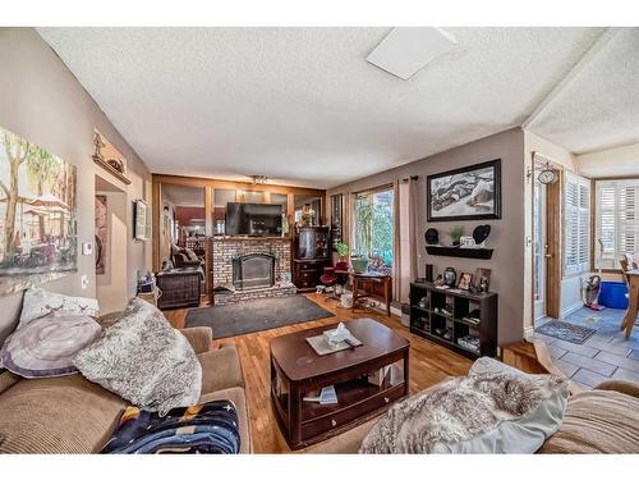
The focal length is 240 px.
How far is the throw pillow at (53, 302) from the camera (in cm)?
112.8
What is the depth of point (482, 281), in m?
2.67
